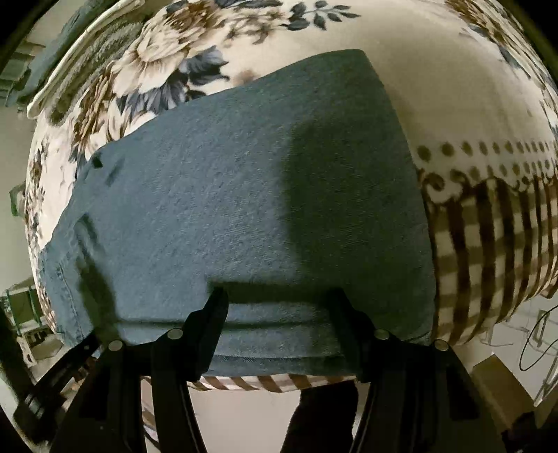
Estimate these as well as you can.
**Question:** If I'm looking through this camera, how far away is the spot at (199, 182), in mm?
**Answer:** Roughly 138 millimetres

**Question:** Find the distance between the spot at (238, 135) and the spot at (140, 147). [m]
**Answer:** Roughly 0.103 metres

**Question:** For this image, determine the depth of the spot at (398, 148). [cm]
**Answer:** Roughly 10.6 centimetres

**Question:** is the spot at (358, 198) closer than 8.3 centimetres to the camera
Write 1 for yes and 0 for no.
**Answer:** 0

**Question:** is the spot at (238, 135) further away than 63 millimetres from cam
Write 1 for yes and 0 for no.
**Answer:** 1

